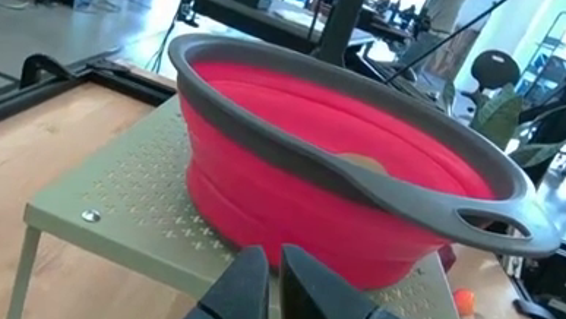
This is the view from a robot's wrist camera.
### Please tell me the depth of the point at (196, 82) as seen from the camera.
approx. 0.195 metres

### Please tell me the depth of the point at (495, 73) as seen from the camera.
approx. 3.716 metres

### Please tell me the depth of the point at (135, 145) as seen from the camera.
approx. 0.296 metres

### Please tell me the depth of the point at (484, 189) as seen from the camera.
approx. 0.270 metres

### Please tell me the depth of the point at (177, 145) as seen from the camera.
approx. 0.317 metres

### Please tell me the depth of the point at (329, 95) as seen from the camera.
approx. 0.350 metres

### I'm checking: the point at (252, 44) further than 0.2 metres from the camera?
yep

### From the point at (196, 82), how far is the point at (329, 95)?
approx. 0.170 metres

